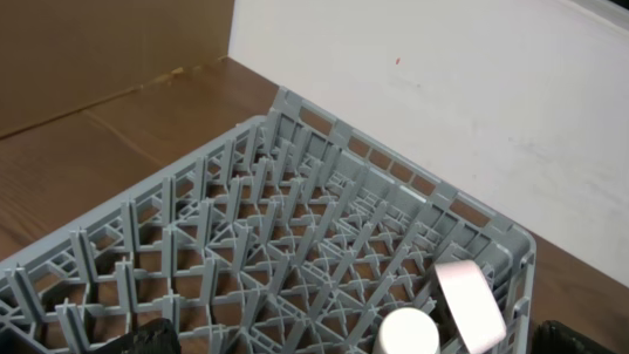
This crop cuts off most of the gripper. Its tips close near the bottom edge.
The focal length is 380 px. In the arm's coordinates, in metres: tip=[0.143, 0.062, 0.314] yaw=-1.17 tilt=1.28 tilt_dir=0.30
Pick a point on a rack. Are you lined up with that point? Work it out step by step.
Rack: pixel (209, 266)
Spot straight below the gripper: below the image
Offset right in the image ~ -0.066 m
Offset up in the image ~ 0.217 m
Image right, in the arm's axes = (cos(yaw), sin(yaw)) = (cos(-1.17), sin(-1.17)) = (0.390, -0.921)
Image up, in the arm's axes = (-sin(yaw), cos(yaw)) = (0.921, 0.390)
Move = offset right * image right + offset up * image up = -0.066 * (0.390, -0.921) + 0.217 * (0.921, 0.390) = (0.174, 0.145) m
Target = tip + move = (0.143, 0.062) + (0.174, 0.145) = (0.317, 0.207) m
Length of the move = sqrt(0.174**2 + 0.145**2) = 0.226 m
Lined up (within 0.02 m)? 0.226 >= 0.02, so no
